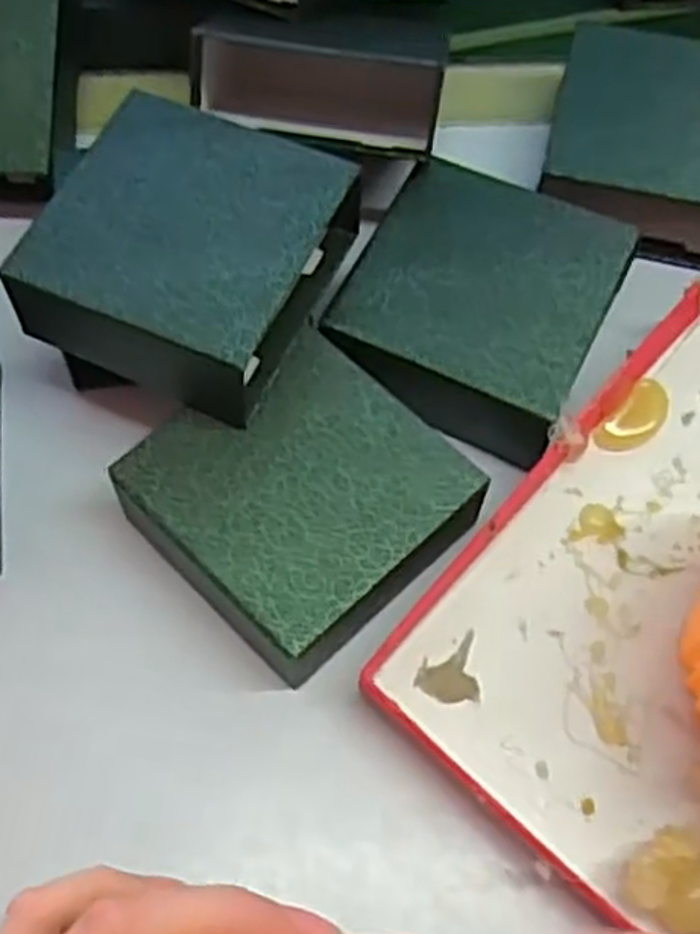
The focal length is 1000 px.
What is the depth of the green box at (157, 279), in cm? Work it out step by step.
Edges: (250, 128), (106, 372)
Physical size ~ 9.8 cm
Size in pixels = sqrt((250 - 106)**2 + (372 - 128)**2) = 283 px
Depth = focal length * physical size / size in pixels = 1000 * 9.8 / 283 = 34.6 cm
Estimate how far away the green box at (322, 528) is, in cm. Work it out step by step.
Edges: (181, 411), (375, 614)
Physical size ~ 9.7 cm
Size in pixels = sqrt((375 - 181)**2 + (614 - 411)**2) = 281 px
Depth = focal length * physical size / size in pixels = 1000 * 9.7 / 281 = 34.5 cm
